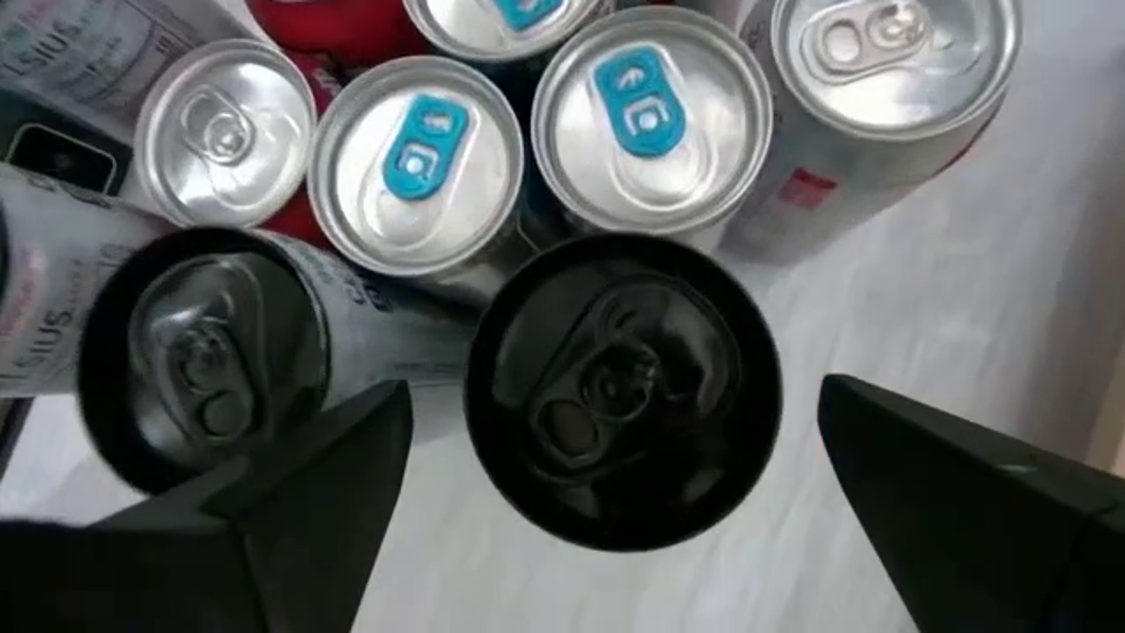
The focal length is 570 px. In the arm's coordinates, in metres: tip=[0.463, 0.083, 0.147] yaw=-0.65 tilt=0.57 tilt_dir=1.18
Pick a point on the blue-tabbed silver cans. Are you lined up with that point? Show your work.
Blue-tabbed silver cans: at (651, 116)
Spot straight below the gripper: (614, 413)
Gap right in the image ≈ 0.009 m
Gap up in the image ≈ 0.064 m
Image right, in the arm's axes = (cos(yaw), sin(yaw)) = (cos(-0.65), sin(-0.65)) = (0.796, -0.605)
Image up, in the arm's axes = (-sin(yaw), cos(yaw)) = (0.605, 0.796)
Move = gap right × image right + gap up × image up = 0.009 × (0.796, -0.605) + 0.064 × (0.605, 0.796) = (0.046, 0.045) m
New position = tip + move = (0.463, 0.083) + (0.046, 0.045) = (0.509, 0.128) m
Length of the move = √(0.046² + 0.045²) = 0.064 m
Lined up (within 0.02 m)? 0.064 ≥ 0.02, so no
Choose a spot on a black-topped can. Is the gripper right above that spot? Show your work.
Black-topped can: at (623, 391)
Spot straight below the gripper: (614, 413)
Gap right in the image ≈ 0.002 m
Gap up in the image ≈ 0.004 m
Image right, in the arm's axes = (cos(yaw), sin(yaw)) = (cos(-0.65), sin(-0.65)) = (0.796, -0.605)
Image up, in the arm's axes = (-sin(yaw), cos(yaw)) = (0.605, 0.796)
Move = gap right × image right + gap up × image up = 0.002 × (0.796, -0.605) + 0.004 × (0.605, 0.796) = (0.004, 0.002) m
New position = tip + move = (0.463, 0.083) + (0.004, 0.002) = (0.467, 0.085) m
Length of the move = √(0.004² + 0.002²) = 0.004 m
Lined up (within 0.02 m)? 0.004 < 0.02, so yes
